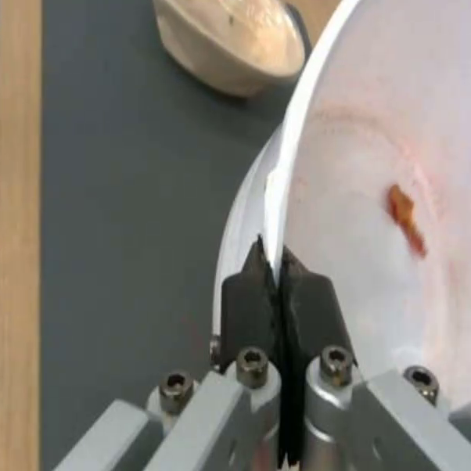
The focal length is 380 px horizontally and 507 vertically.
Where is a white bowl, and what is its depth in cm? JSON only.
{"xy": [212, 44], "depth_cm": 39.7}
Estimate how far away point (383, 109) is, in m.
0.211
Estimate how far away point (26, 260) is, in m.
0.317
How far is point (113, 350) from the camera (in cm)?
31.5
